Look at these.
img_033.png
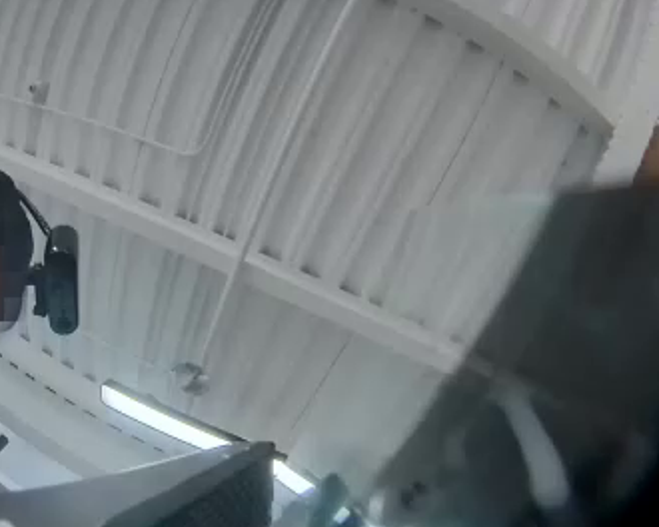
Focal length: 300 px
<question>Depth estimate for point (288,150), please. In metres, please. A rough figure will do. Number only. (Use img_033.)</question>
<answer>1.3</answer>
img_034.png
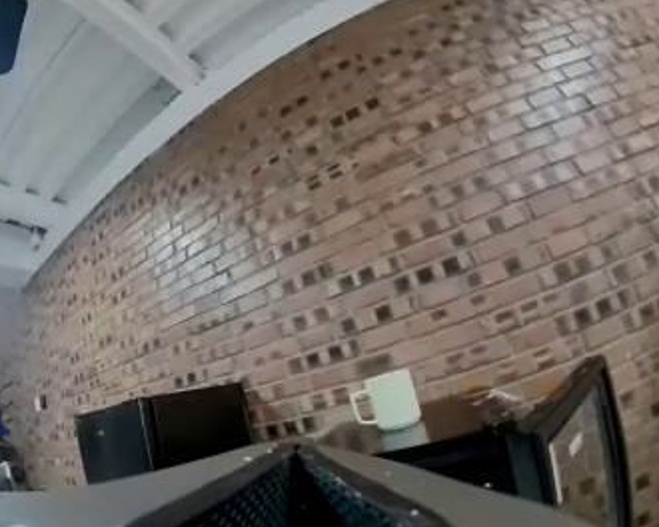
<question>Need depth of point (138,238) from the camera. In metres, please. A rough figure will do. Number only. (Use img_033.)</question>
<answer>1.5</answer>
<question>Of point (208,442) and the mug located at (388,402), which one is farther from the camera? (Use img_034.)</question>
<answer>point (208,442)</answer>
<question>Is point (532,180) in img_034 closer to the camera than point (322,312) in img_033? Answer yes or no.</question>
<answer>Yes.</answer>
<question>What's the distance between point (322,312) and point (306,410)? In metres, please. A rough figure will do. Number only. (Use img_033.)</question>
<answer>0.9</answer>
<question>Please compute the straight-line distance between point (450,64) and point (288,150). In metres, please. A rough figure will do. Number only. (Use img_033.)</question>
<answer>0.9</answer>
